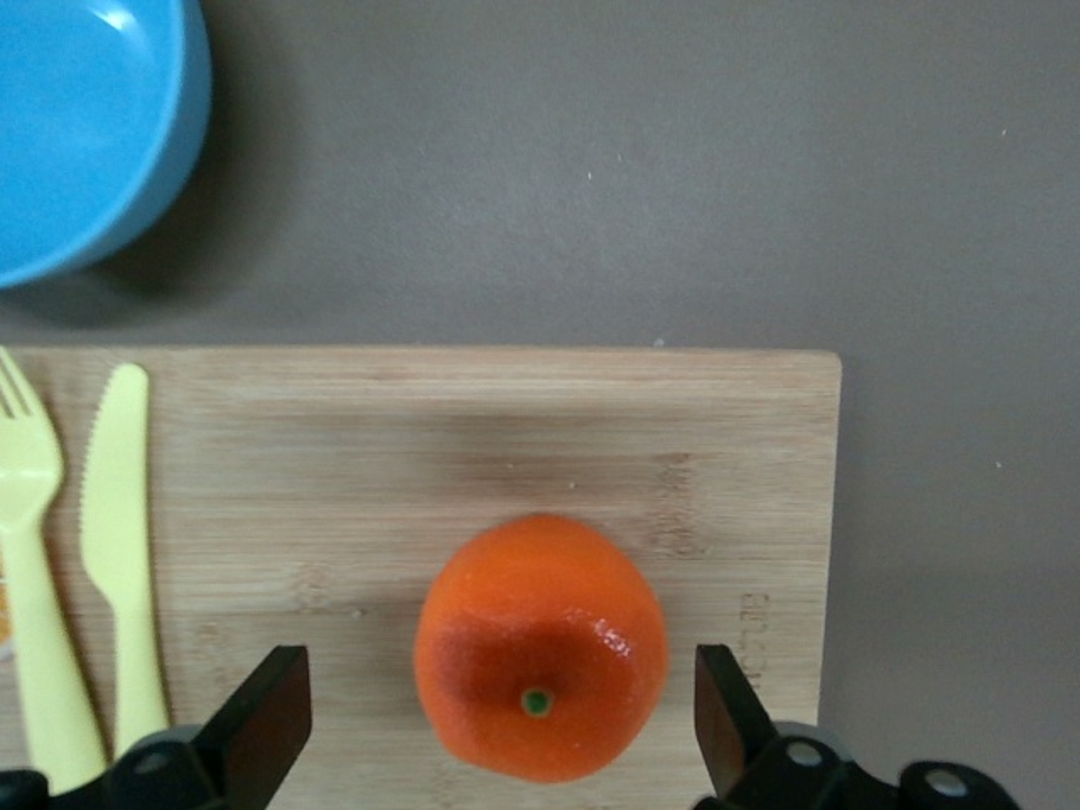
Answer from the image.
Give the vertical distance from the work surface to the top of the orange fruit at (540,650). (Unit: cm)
~7.2 cm
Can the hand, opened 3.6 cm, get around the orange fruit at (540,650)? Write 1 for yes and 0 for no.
0
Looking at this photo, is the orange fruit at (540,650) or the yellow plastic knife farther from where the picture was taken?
The yellow plastic knife
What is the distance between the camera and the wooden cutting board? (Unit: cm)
~21.6 cm
